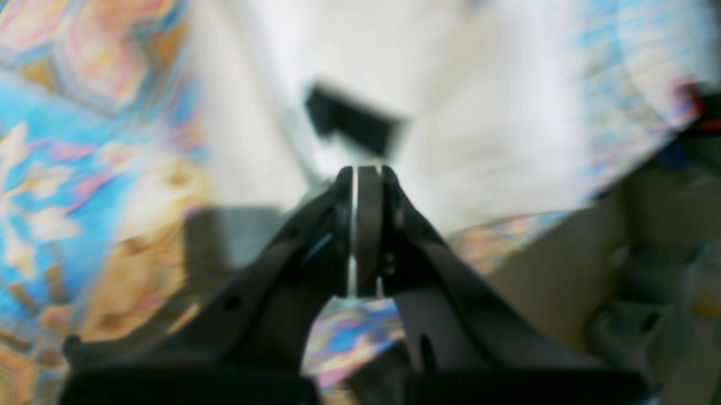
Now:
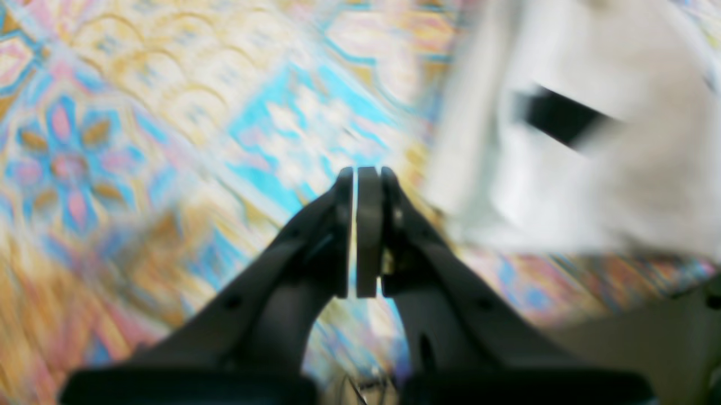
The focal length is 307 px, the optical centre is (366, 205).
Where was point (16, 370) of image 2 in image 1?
out of view
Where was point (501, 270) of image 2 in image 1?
hidden
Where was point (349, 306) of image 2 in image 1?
hidden
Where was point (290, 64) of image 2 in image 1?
out of view
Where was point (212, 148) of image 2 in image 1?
out of view
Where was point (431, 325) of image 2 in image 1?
on the gripper
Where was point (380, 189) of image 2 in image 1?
on the gripper
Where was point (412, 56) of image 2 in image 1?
[126, 28]
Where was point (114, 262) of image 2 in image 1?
out of view
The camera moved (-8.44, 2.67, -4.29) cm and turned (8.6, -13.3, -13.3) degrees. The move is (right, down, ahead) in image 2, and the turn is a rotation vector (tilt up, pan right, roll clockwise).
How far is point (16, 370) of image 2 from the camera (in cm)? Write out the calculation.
Same point in image 1: out of view, so can't triangulate
Depth by eye ≈ 15.2 cm
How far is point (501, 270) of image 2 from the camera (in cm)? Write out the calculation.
Same point in image 1: hidden, so can't triangulate
Depth by eye ≈ 21.8 cm
